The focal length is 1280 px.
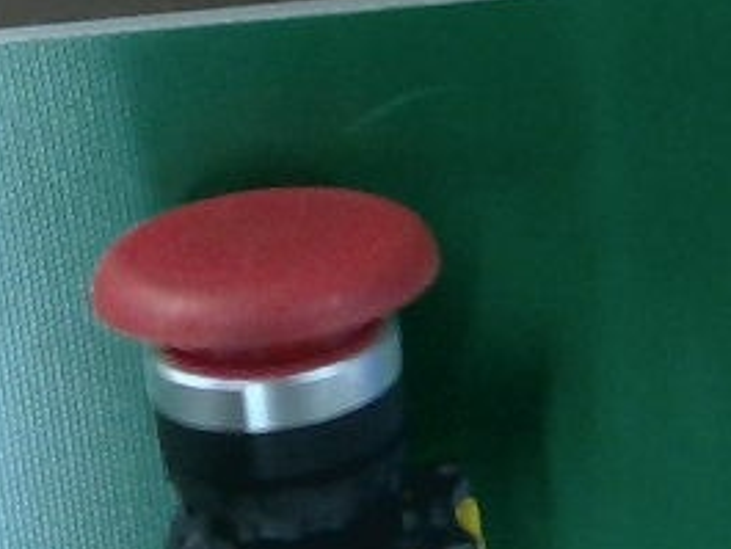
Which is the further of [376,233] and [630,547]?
[630,547]

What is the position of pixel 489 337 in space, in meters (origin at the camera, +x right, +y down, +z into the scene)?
(0.016, 0.008, 0.172)

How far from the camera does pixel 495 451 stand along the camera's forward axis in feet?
0.579

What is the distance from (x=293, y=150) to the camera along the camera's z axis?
16.6cm

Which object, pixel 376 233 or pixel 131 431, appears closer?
pixel 376 233

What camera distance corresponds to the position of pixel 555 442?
0.578ft

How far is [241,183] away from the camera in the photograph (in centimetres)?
16.7

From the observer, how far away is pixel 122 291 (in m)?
0.152

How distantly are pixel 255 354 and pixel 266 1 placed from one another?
10.0cm

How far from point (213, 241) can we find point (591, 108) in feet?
0.168

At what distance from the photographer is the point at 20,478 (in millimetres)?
178

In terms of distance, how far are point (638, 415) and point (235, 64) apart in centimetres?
7.1

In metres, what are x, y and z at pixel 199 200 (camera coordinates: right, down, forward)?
(-0.022, -0.010, 0.168)

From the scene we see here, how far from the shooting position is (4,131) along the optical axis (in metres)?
0.166

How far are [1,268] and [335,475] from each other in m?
0.054

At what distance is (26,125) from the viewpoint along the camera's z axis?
0.165 metres

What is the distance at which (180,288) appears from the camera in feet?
0.483

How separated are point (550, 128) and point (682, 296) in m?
0.029

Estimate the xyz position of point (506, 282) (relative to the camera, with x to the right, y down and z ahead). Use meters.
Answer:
(0.019, 0.001, 0.170)

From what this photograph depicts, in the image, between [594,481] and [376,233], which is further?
[594,481]

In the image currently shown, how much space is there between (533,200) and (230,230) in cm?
4.0
